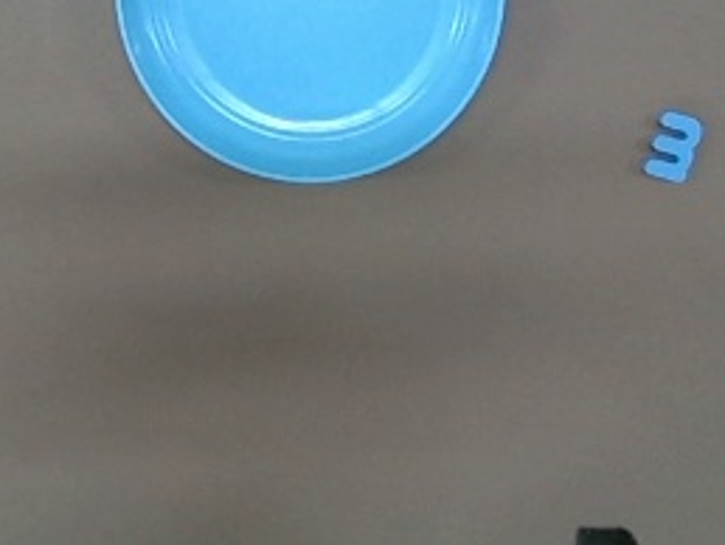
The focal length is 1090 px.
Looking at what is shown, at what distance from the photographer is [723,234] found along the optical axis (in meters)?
0.624

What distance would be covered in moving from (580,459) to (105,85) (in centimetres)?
35.1

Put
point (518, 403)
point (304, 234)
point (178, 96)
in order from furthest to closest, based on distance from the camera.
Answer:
point (518, 403), point (304, 234), point (178, 96)

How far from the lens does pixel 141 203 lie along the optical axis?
0.599m

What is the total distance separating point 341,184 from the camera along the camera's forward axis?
60.1 cm

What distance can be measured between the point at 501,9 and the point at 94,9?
0.702 ft

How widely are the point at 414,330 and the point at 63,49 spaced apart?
0.822 ft

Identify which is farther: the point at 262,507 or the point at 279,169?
the point at 262,507

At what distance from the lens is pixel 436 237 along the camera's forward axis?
0.615 meters

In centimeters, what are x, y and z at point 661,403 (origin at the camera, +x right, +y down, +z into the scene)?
(17.5, 7.5, 65.7)

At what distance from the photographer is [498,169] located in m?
0.604

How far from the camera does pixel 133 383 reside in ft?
2.082

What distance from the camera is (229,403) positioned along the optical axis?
642mm

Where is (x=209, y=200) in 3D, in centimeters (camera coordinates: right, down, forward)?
(-8.5, -4.0, 60.1)

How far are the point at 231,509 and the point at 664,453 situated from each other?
259mm

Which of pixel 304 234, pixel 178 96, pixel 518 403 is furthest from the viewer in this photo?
pixel 518 403

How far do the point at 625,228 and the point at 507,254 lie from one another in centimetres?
6.8

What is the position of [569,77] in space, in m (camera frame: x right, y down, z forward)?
(0.112, -0.107, 0.589)

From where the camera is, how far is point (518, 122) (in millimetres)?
596

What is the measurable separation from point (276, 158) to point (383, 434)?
182 mm

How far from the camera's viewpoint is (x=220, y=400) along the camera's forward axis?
641 mm

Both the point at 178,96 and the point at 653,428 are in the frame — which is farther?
the point at 653,428
